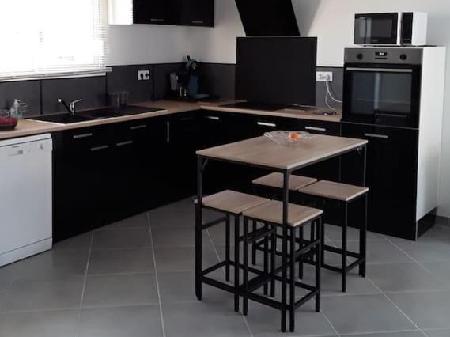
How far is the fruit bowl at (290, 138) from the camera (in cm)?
357.2
